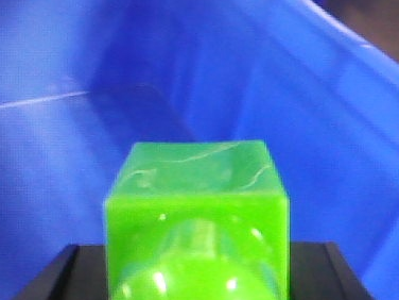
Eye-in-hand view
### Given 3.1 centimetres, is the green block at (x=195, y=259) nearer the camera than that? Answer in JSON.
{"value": false}

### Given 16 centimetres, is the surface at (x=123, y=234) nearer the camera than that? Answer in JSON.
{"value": true}

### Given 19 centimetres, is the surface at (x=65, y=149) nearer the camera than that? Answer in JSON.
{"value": false}

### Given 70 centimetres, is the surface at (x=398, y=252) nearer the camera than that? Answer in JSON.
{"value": true}

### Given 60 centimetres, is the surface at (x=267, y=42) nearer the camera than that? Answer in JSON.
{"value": true}

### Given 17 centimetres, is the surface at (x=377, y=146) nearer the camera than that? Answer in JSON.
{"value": false}

